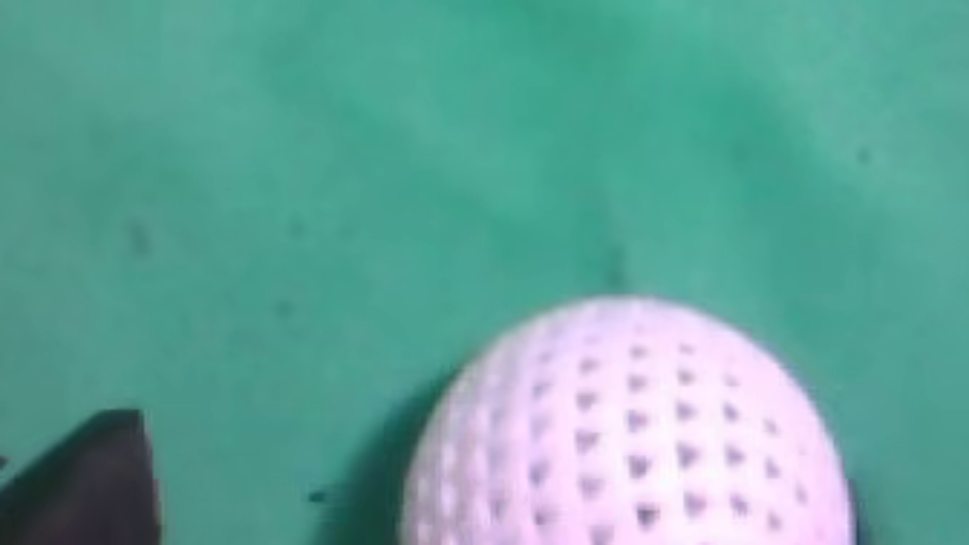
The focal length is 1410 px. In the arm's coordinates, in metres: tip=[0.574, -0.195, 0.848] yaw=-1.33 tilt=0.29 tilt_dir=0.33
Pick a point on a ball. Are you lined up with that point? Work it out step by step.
Ball: pixel (627, 540)
Spot straight below the gripper: (560, 400)
Error right in the picture ≈ 0.005 m
Error up in the picture ≈ -0.008 m
Picture right, in the arm's axes = (cos(yaw), sin(yaw)) = (cos(-1.33), sin(-1.33)) = (0.238, -0.971)
Picture up, in the arm's axes = (-sin(yaw), cos(yaw)) = (0.971, 0.238)
Move = error right × picture right + error up × picture up = 0.005 × (0.238, -0.971) + (-0.008) × (0.971, 0.238) = (-0.007, -0.007) m
Goal = tip + move = (0.574, -0.195) + (-0.007, -0.007) = (0.567, -0.202) m
Length of the move = √((-0.007)² + (-0.007)²) = 0.010 m
Lined up (within 0.02 m)? 0.010 < 0.02, so yes
